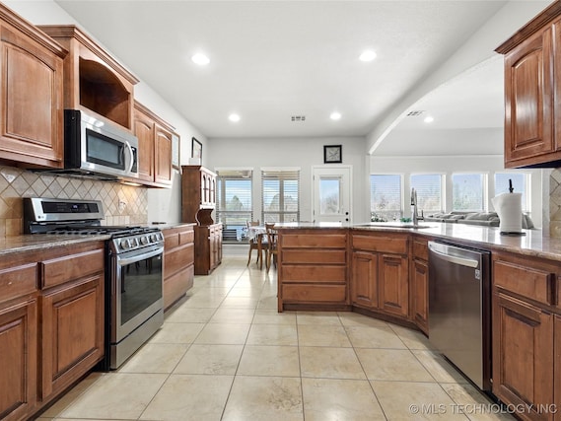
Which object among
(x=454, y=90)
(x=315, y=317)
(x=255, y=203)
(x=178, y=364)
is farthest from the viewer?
(x=255, y=203)

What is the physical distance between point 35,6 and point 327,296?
3.57m

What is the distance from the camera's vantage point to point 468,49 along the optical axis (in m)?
2.88

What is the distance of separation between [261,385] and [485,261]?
1.52 m

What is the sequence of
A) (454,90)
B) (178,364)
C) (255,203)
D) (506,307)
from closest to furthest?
(506,307)
(178,364)
(454,90)
(255,203)

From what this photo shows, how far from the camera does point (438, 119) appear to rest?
240 inches

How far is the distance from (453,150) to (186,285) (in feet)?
25.1

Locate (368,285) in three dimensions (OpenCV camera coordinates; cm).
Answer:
(89, 76, 290)

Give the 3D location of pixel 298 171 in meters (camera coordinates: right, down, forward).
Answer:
(0.42, -0.95, 6.82)

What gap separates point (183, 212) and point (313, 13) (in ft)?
12.0

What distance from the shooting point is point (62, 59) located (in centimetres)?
194

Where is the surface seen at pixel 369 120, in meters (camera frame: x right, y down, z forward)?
(1.73, -1.75, 5.58)

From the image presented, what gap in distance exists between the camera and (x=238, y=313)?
303cm

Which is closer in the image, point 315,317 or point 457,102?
point 315,317

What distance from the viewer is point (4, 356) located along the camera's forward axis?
3.95ft

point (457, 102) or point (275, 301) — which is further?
point (457, 102)

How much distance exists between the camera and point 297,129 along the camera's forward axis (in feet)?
20.2

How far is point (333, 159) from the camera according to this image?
678 centimetres

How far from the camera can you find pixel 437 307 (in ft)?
7.00

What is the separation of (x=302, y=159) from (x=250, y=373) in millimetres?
5492

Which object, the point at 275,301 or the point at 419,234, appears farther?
the point at 275,301

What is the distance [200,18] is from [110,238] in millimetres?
2028

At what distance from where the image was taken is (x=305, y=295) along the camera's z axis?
3069 mm
